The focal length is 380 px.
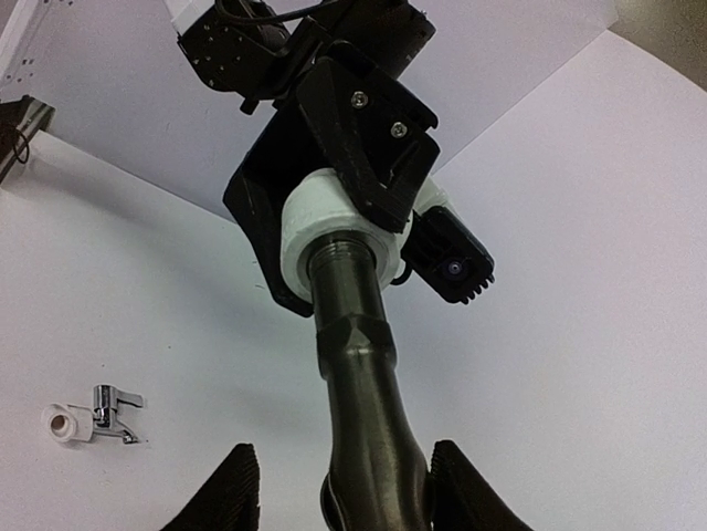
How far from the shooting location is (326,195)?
115mm

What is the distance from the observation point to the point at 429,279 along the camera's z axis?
0.209m

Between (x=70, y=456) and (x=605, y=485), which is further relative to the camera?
(x=605, y=485)

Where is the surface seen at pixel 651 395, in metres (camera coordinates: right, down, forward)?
(0.433, 0.183, 0.397)

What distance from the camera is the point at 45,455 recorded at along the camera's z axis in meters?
0.285

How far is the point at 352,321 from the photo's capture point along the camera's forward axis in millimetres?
89

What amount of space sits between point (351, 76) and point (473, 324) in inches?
23.41

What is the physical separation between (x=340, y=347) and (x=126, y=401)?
17.14 inches

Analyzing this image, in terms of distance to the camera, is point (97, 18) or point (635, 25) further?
point (635, 25)

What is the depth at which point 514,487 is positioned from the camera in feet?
1.595

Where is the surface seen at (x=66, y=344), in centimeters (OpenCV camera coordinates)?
(-34.7, 9.7, 38.1)

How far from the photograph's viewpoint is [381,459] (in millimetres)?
68

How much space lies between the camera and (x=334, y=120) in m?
0.123

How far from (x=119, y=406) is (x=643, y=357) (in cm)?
71.1

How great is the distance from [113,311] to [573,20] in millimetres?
1005

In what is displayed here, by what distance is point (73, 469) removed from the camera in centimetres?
29.9

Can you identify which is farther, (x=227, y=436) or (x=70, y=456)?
(x=227, y=436)

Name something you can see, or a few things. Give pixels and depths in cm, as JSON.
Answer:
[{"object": "white elbow fitting", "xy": [315, 232], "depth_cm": 11.0}]
